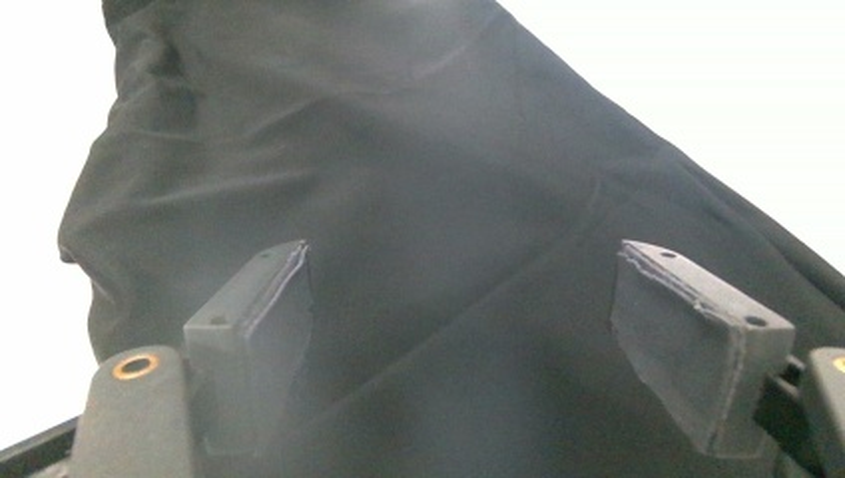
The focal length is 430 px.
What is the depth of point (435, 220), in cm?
15.8
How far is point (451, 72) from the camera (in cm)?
20.0
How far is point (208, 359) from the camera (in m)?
0.063
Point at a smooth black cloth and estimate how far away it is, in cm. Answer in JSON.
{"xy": [399, 150], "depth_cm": 17.7}
